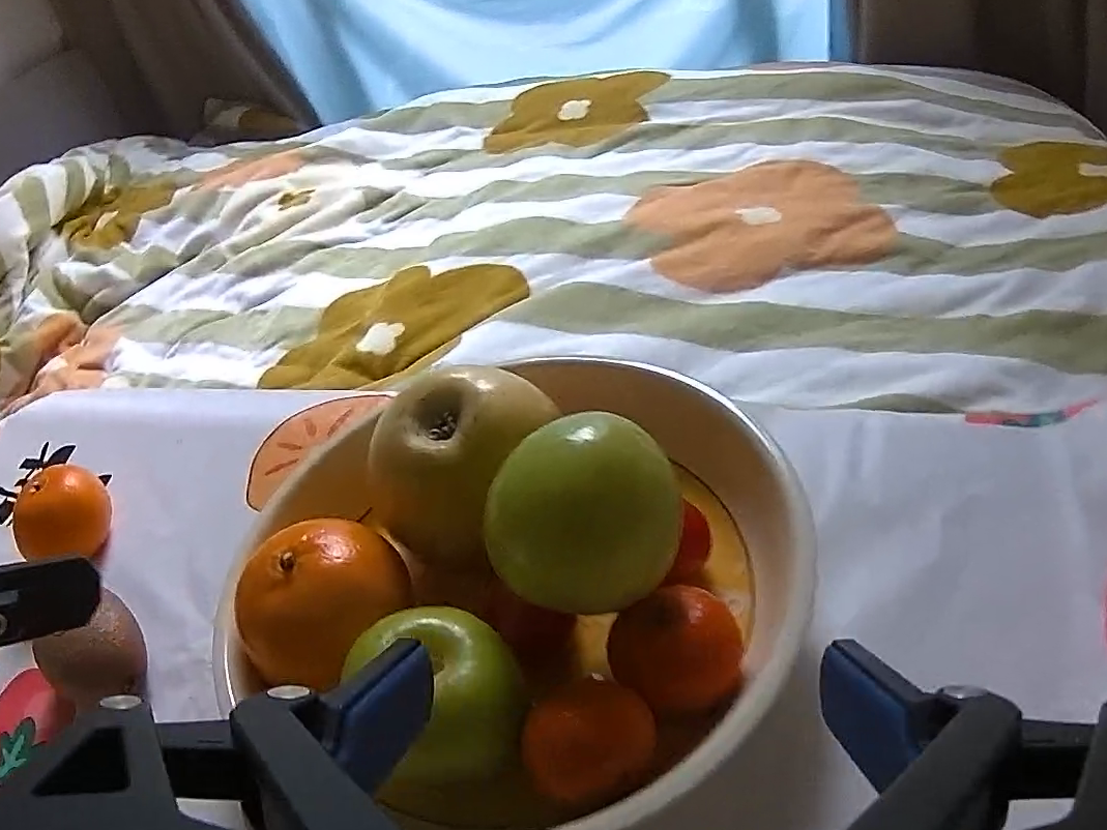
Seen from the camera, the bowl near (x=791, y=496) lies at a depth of 23.3 cm.
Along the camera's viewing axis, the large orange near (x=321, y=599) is 21.3 cm out.
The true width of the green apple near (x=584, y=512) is 5.3 cm.
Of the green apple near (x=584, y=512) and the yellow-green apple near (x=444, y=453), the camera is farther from the yellow-green apple.
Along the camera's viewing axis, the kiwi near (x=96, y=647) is 24.2 cm out.
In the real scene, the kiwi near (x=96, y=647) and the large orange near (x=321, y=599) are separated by 12.1 cm, point to point.
